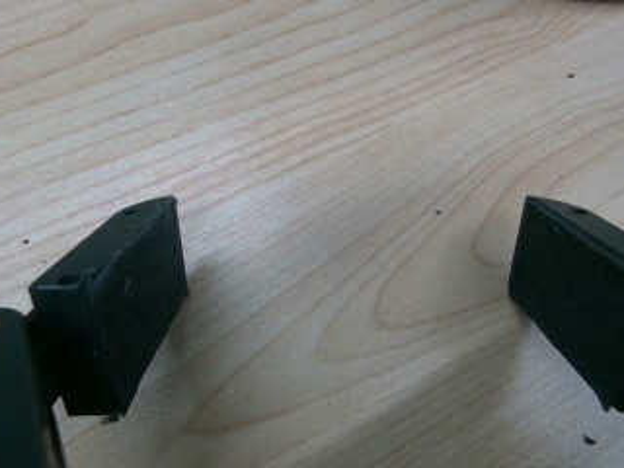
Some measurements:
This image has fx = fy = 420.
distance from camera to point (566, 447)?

3.5 inches

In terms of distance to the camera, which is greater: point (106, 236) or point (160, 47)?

point (160, 47)

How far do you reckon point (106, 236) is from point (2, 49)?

4.3 inches

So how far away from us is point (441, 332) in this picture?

3.9 inches

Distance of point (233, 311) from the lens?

4.0 inches

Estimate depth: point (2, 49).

5.4 inches

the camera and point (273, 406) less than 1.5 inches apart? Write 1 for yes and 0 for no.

0

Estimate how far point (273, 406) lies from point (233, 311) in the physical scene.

0.9 inches

